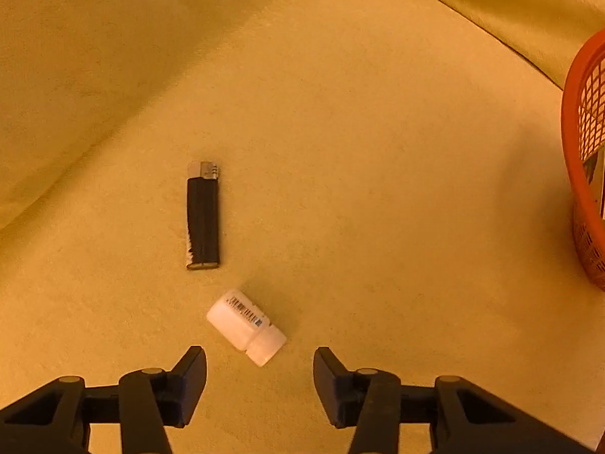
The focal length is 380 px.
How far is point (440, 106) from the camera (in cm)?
33.8
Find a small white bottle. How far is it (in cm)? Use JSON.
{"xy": [247, 326], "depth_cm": 24.8}
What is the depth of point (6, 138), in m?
0.233
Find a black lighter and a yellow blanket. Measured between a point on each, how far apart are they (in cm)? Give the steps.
Black lighter: pixel (204, 217), depth: about 28.3 cm
Yellow blanket: pixel (69, 93), depth: about 25.9 cm
Difference across the image: about 15.7 cm
Depth difference = 28.3 - 25.9 = 2.4 cm
Distance = sqrt(difference across the image^2 + depth difference^2) = sqrt(15.7^2 + 2.4^2) = 15.9 cm
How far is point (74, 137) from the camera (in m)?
0.294
